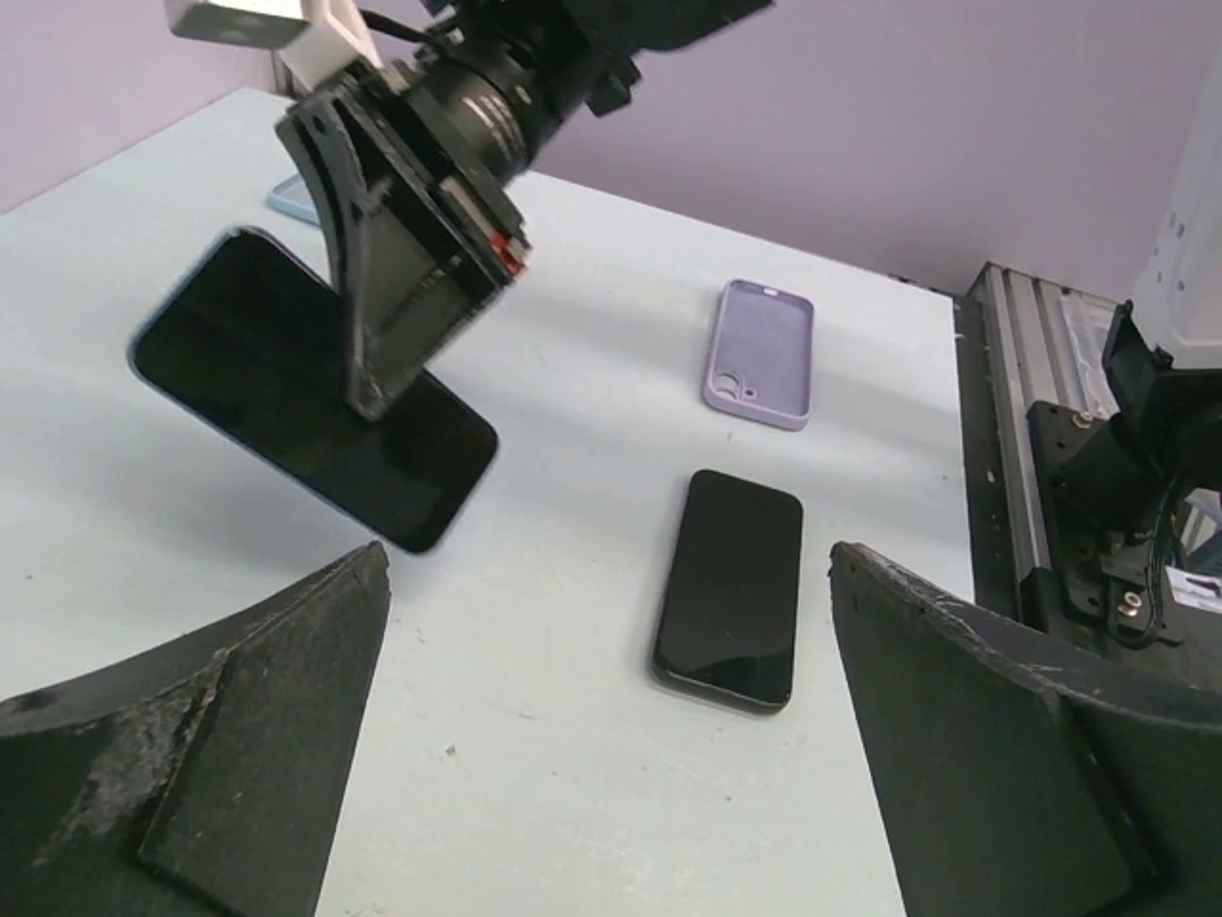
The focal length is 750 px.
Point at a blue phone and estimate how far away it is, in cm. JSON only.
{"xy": [291, 199], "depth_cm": 59.3}
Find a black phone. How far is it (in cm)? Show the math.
Position in the image: (728, 631)
Edges: (669, 577), (797, 600)
Apparent size = √((797 - 669)² + (600 - 577)²) = 130 px
Real size ≈ 7.1 cm
Depth = focal length × real size / apparent size = 750 × 7.1 / 130 = 41.0 cm
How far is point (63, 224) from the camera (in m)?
0.530
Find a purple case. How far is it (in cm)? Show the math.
Position in the image: (757, 381)
Edges: (713, 345), (810, 363)
Apparent size = √((810 - 713)² + (363 - 345)²) = 99 px
Real size ≈ 7.4 cm
Depth = focal length × real size / apparent size = 750 × 7.4 / 99 = 56.1 cm
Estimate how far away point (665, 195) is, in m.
0.757
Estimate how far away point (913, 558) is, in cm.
44.9
